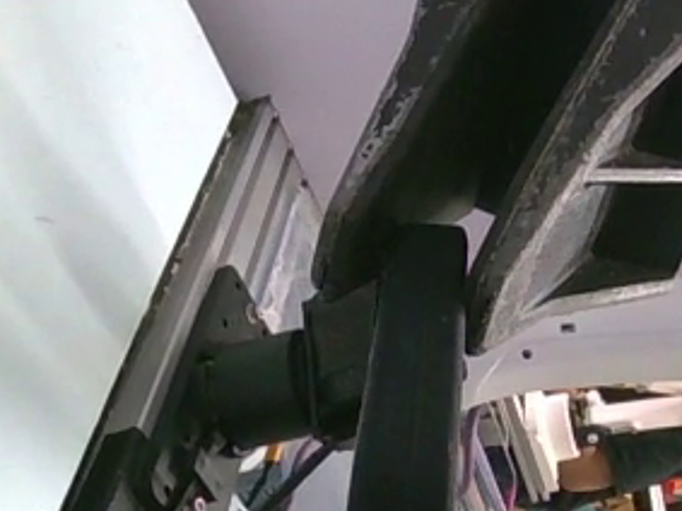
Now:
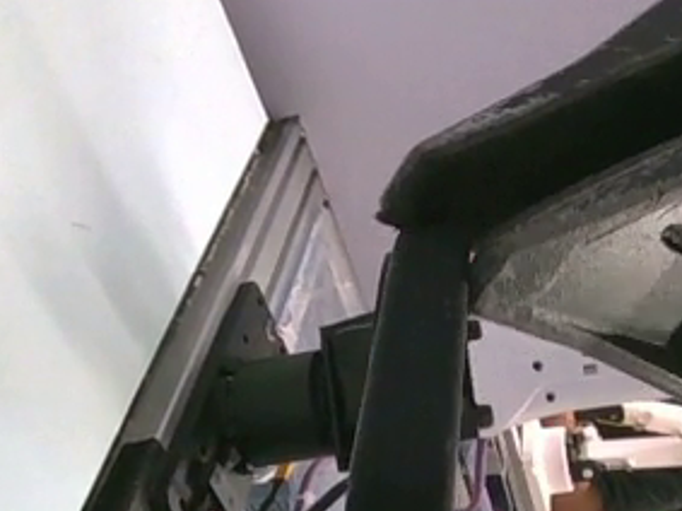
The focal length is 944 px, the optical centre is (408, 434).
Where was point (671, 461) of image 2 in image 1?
[675, 421]
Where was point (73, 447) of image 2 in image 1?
[50, 440]
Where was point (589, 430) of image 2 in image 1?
[591, 395]
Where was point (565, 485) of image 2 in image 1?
[570, 451]
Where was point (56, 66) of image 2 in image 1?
[9, 60]
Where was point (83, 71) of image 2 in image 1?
[37, 64]
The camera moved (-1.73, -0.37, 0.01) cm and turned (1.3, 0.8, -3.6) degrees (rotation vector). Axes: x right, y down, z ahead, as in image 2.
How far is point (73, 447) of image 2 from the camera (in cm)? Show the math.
In image 1: (50, 440)
Lens distortion: small
Without the rotation = (50, 440) rotated by (-1.3, -0.8, 3.6) degrees = (34, 438)
Shift in x = 34 - 73 = -39 px
Pixels from centre = 34 - 408 = -374 px
Depth = (focal length · move right - pixels from centre · move ahead) / shift = (944 · (-1.73) - (-374) · 0.01) / (-39) = (-1633.12 - (-3.74)) / (-39) = -1629.38 / (-39) = 41.8 cm
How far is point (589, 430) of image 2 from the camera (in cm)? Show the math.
In image 1: (591, 395)
Lens distortion: small
Without the rotation = (591, 395) rotated by (-1.3, -0.8, 3.6) degrees = (579, 428)
Shift in x = 579 - 589 = -10 px
Pixels from centre = 579 - 408 = 171 px
Depth = (focal length · move right - pixels from centre · move ahead) / shift = (944 · (-1.73) - 171 · 0.01) / (-10) = (-1633.12 - 1.71) / (-10) = -1634.83 / (-10) = 163.5 cm
